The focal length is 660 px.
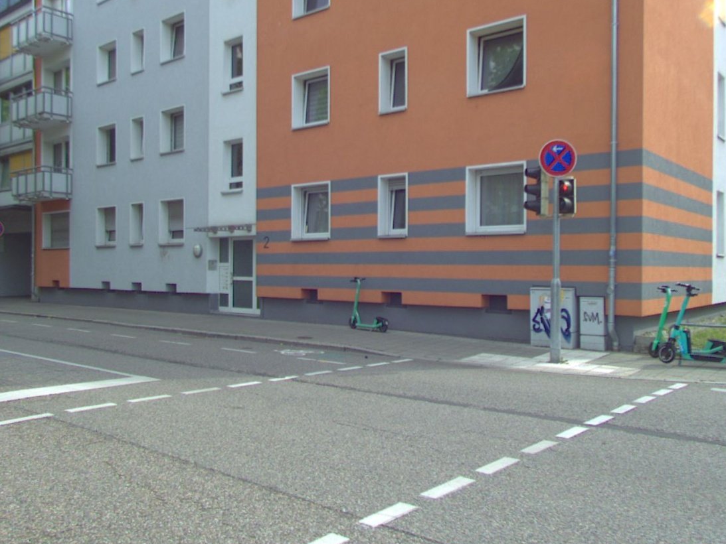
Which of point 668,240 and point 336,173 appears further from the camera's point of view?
point 336,173

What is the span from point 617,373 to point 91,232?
18630mm

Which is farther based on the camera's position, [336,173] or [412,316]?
[336,173]

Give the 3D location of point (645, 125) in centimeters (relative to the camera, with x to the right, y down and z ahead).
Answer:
(480, -243, 1150)

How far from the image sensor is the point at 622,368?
1053cm

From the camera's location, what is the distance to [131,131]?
21.3 metres

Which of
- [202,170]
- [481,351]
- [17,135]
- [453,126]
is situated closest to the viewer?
[481,351]

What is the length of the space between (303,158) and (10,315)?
12491 millimetres

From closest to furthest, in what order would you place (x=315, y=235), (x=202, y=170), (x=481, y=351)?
1. (x=481, y=351)
2. (x=315, y=235)
3. (x=202, y=170)

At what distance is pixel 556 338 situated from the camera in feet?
40.3

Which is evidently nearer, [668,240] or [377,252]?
[668,240]

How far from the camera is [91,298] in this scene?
75.6ft

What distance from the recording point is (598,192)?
11942 millimetres

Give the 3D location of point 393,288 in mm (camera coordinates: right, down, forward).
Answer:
(667, 355, 14720)

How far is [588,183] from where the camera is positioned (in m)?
12.0

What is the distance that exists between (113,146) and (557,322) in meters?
18.3

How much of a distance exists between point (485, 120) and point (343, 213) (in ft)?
13.2

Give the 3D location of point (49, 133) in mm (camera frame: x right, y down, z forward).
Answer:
(-11998, -5152, 24700)

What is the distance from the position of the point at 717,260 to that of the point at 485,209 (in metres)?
6.17

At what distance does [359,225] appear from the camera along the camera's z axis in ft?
50.2

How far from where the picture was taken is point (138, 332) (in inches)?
661

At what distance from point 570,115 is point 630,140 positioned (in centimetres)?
117

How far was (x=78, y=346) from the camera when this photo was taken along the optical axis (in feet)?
42.5
